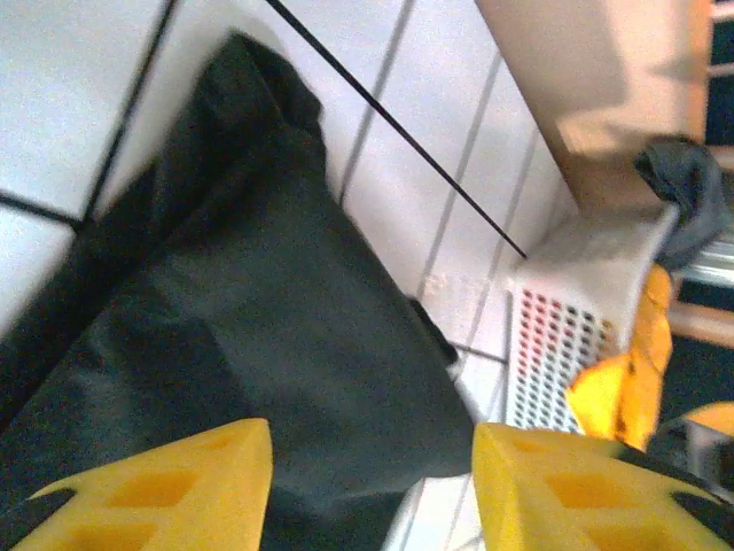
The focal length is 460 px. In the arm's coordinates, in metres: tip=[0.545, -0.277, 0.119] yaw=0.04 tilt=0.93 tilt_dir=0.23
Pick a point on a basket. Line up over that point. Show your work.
Basket: pixel (561, 346)
Spot straight below the gripper: (145, 330)
Error right in the picture: about 0.306 m
Error up in the picture: about -0.107 m
Picture right, in the arm's axes = (cos(yaw), sin(yaw)) = (cos(0.04), sin(0.04)) = (0.999, 0.040)
Picture up, in the arm's axes = (-sin(yaw), cos(yaw)) = (-0.040, 0.999)
Move = error right * picture right + error up * picture up = 0.306 * (0.999, 0.040) + (-0.107) * (-0.040, 0.999) = (0.310, -0.095) m
Goal = tip + move = (0.545, -0.277) + (0.310, -0.095) = (0.855, -0.372) m
Distance to move = sqrt(0.310^2 + (-0.095)^2) = 0.324 m
Already lined up (within 0.02 m)? 0.324 >= 0.02, so no
